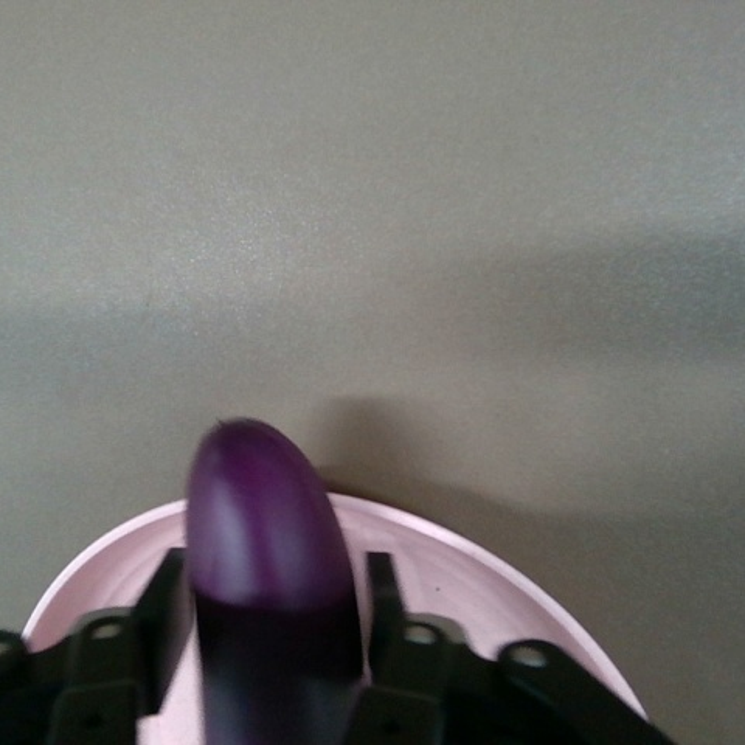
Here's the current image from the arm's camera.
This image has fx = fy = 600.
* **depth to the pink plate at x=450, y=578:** 16 centimeters.
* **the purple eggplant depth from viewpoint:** 13 centimeters.
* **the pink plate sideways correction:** 5 centimeters to the right.
